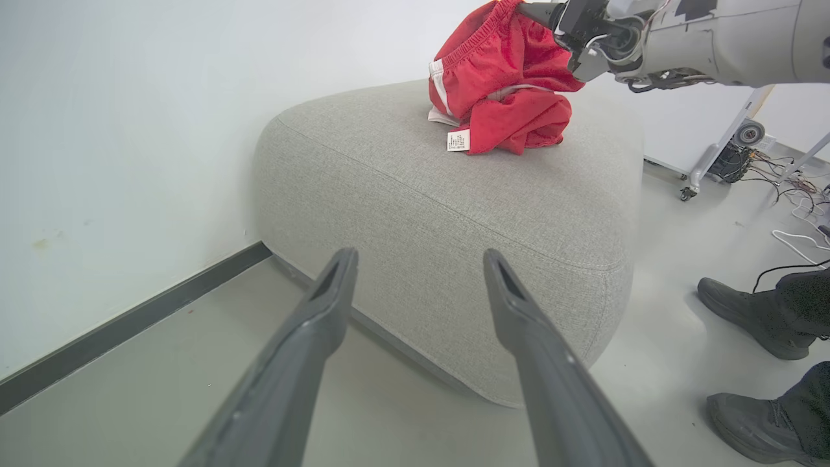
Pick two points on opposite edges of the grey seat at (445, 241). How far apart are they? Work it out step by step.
True span ≈ 55.4 cm
Edges: (254, 225), (633, 258)
Span in the image = √((633 - 254)² + (258 - 225)²) = 380 px
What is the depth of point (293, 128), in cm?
43.2
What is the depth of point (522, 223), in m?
0.351
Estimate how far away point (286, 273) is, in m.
0.660
